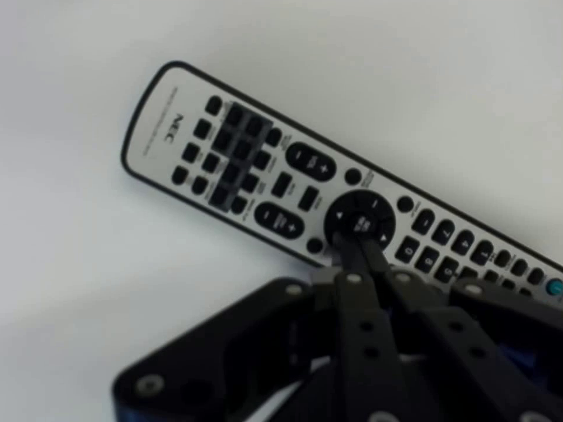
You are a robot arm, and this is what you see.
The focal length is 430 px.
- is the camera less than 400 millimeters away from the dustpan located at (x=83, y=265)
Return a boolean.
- I'd need a view that shows the dustpan, and this one doesn't.
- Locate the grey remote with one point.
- (x=299, y=175)
